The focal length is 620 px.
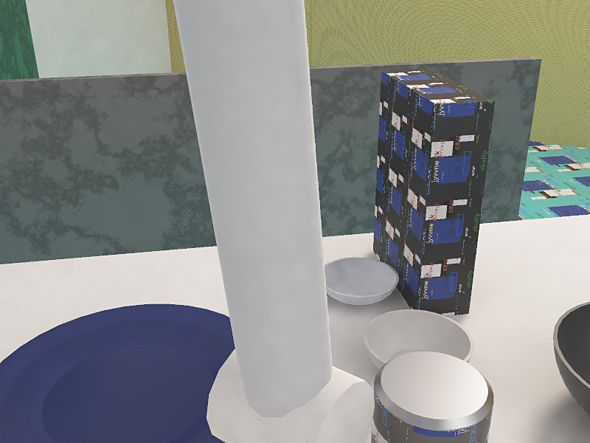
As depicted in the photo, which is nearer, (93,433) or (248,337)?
(248,337)

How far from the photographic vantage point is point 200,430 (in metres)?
0.499

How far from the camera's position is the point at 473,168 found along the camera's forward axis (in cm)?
59.4

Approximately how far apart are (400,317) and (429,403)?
0.235 m

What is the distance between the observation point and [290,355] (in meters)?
0.318

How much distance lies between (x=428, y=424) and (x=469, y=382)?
0.047 metres

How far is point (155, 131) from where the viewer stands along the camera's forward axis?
3.340ft

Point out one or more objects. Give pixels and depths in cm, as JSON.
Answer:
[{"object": "box", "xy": [431, 186], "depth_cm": 59.4}, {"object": "bowl", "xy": [415, 336], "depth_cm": 60.7}]

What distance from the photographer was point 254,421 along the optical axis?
0.347 m

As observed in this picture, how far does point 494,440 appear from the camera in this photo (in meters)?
0.497

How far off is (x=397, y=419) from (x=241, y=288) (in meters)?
0.141

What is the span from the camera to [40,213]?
104.1cm

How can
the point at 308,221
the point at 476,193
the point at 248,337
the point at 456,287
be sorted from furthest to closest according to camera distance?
the point at 456,287
the point at 476,193
the point at 248,337
the point at 308,221

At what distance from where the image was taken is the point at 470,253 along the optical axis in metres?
0.633

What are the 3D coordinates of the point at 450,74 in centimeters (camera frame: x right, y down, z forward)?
(26.5, -25.1, 106.4)

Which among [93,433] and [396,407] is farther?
[93,433]

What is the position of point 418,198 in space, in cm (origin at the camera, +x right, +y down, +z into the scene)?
(12.3, -2.2, 62.2)

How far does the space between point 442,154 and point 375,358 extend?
0.198 metres
